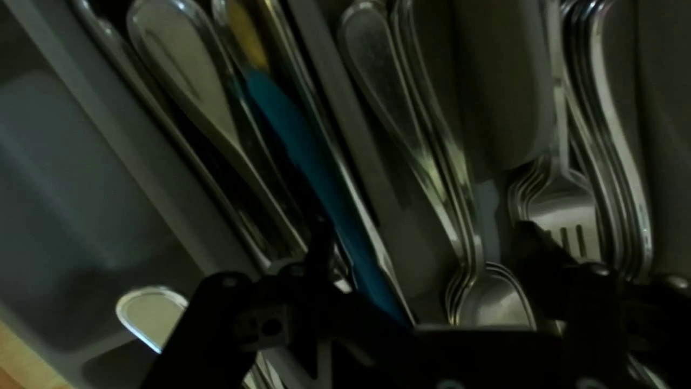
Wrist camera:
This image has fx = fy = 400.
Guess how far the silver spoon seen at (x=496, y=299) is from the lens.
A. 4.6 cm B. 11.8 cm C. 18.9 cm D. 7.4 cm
C
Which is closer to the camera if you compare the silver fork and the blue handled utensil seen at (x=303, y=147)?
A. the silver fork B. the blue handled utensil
B
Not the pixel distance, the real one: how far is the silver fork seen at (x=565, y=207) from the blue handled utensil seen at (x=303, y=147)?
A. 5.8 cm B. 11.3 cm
B
